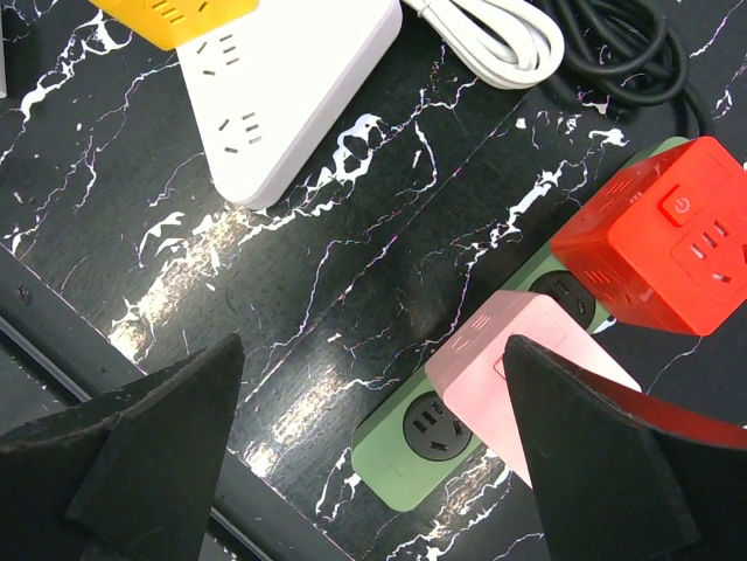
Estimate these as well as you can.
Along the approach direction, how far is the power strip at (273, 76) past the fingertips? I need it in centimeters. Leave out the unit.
14.4
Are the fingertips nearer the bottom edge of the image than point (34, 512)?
no
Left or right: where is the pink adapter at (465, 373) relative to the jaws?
right
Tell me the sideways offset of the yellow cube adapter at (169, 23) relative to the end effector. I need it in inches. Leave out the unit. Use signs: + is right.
-3.8
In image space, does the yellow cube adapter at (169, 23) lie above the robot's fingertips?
yes
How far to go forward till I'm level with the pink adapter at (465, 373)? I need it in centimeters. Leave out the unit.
0.6
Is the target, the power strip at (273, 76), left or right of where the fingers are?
left
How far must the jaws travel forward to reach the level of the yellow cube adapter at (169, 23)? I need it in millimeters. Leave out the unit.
154
